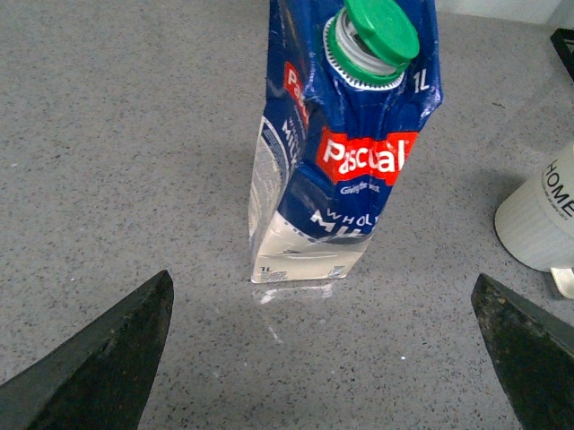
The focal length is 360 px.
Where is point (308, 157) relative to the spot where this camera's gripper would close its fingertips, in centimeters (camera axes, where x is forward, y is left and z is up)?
(3.8, 0.1, 4.6)

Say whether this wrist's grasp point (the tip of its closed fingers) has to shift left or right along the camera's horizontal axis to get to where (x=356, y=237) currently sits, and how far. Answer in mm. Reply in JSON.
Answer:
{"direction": "right", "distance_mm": 22}

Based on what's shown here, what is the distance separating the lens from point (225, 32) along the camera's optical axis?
418 millimetres

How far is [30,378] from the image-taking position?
6.2cm

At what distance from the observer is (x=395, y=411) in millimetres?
234

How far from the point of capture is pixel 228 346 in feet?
0.79

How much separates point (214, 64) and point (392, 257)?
0.907 feet

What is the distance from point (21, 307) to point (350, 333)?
22.5cm

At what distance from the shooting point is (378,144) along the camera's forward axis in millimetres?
131

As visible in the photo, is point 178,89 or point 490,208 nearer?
point 490,208

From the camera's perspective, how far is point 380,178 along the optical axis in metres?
0.14

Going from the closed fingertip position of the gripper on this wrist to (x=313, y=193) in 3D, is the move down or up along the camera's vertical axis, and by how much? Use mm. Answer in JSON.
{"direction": "up", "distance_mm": 32}

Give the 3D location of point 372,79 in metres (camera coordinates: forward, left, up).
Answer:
(0.117, -0.028, 0.046)

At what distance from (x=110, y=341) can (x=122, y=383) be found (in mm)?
12

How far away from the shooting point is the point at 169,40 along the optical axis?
1.309 ft

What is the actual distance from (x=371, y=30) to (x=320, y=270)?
0.17 m

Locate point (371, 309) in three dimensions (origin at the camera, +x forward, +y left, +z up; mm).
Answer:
(268, -64, -67)

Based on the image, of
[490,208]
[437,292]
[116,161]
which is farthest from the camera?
[490,208]

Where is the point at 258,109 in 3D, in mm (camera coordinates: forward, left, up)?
(360, 28, 112)

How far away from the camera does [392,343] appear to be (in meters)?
0.26

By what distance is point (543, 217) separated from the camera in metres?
0.27

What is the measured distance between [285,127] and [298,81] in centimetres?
5.1

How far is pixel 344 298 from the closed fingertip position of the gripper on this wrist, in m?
0.17

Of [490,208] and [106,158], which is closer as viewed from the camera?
[106,158]

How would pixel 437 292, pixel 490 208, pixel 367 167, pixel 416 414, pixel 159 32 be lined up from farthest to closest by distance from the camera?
pixel 159 32, pixel 490 208, pixel 437 292, pixel 416 414, pixel 367 167

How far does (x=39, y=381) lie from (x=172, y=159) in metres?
0.27

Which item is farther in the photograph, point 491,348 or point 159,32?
point 159,32
